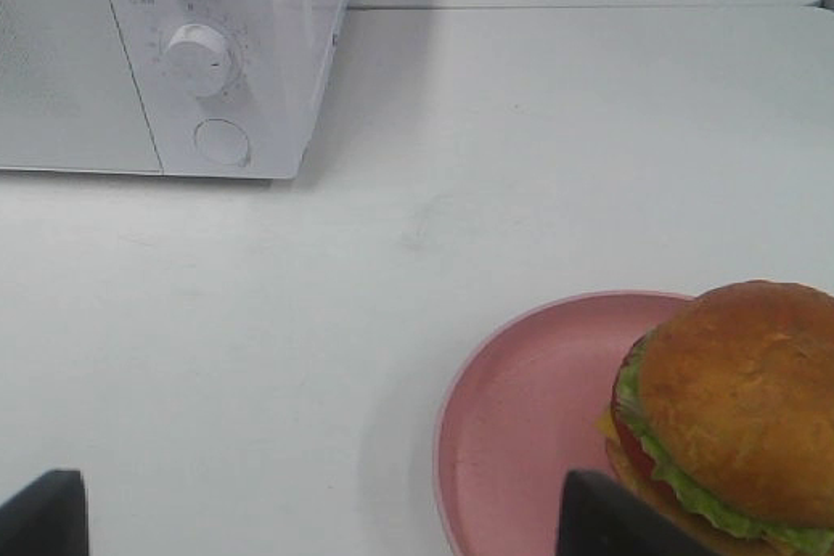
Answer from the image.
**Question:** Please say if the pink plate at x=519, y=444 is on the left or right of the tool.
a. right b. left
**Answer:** a

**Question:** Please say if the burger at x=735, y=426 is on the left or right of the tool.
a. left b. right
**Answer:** b

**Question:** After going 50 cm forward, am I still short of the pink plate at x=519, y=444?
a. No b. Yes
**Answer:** a

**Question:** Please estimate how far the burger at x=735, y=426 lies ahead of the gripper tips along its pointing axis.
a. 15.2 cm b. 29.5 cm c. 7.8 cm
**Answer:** a

